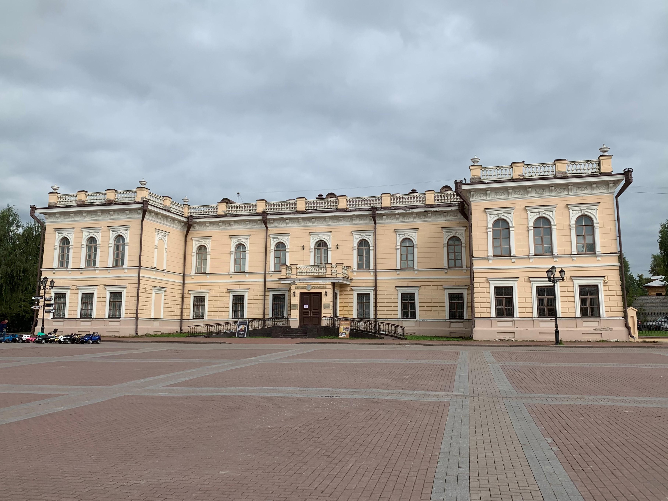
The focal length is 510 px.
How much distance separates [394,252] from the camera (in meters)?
35.7

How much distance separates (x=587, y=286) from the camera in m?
28.9

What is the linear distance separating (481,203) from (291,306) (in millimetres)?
14207

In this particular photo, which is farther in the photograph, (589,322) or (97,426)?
(589,322)

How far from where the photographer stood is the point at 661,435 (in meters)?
6.89

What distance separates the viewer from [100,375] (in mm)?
13555

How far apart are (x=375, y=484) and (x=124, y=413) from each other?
534cm

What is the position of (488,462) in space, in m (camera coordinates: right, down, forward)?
(1.73, 2.38, 5.68)

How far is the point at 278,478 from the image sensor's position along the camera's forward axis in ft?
17.0

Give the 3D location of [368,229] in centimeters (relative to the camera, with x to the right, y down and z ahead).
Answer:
(249, -147, 3628)

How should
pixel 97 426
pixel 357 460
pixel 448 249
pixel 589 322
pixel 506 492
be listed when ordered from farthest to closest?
1. pixel 448 249
2. pixel 589 322
3. pixel 97 426
4. pixel 357 460
5. pixel 506 492

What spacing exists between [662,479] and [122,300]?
34.5 meters

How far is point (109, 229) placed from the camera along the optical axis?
35.7m

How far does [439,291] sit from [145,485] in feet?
101

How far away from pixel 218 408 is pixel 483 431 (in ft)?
14.8

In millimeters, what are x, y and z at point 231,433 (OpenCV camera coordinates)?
(-1435, 2561, 7086)

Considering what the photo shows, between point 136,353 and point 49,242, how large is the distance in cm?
2061

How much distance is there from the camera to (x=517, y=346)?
24750mm

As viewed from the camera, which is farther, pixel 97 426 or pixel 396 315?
pixel 396 315

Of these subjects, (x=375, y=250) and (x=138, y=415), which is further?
(x=375, y=250)

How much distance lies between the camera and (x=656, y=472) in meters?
5.27

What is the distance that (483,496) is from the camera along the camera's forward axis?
4.65 m

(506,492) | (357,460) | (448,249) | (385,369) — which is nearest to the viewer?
(506,492)
